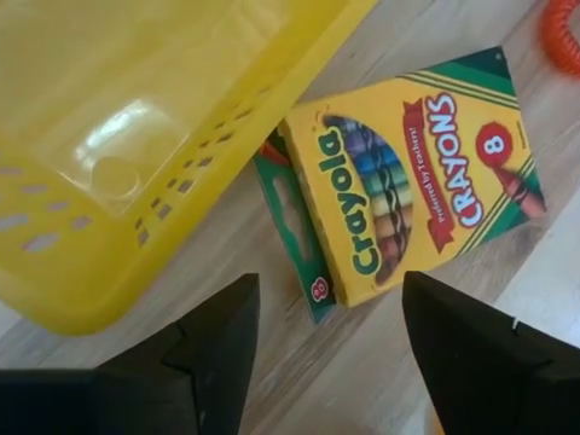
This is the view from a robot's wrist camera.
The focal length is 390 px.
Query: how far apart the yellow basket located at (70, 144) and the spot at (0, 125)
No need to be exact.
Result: Roughly 18 mm
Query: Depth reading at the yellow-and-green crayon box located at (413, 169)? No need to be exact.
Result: Roughly 135 mm
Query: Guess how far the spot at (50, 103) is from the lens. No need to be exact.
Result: Roughly 115 mm
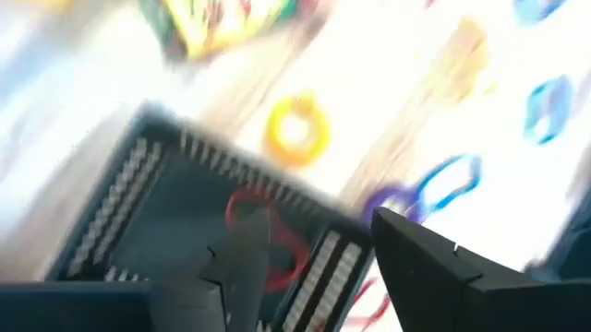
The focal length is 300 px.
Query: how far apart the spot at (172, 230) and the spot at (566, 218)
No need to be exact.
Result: Roughly 394 mm
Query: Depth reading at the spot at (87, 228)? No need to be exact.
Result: Roughly 149 mm
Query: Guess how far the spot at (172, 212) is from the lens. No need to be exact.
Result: Roughly 200 mm
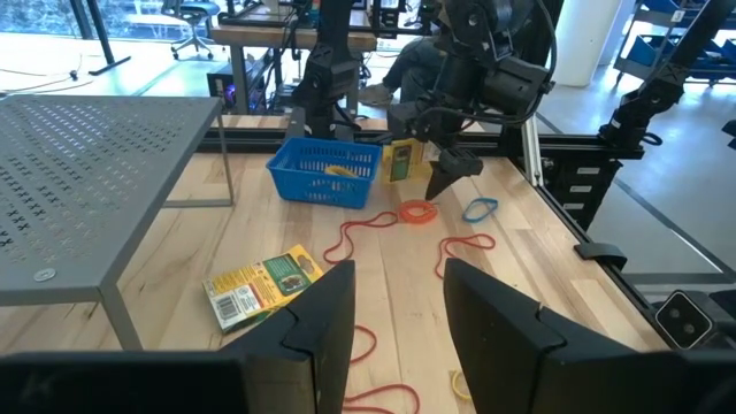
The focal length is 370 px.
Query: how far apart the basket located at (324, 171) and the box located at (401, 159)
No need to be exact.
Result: Roughly 122 mm
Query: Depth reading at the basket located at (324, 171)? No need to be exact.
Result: Roughly 566 mm
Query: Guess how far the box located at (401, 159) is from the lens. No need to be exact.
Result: Roughly 586 mm
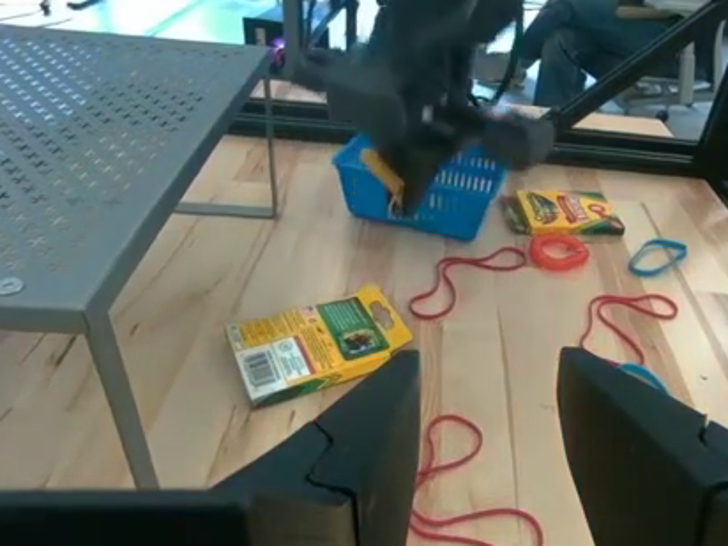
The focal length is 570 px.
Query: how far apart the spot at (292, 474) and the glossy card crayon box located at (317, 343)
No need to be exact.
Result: Roughly 344 mm
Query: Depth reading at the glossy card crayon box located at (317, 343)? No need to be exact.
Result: Roughly 404 mm
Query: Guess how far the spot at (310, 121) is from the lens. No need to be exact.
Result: Roughly 702 mm
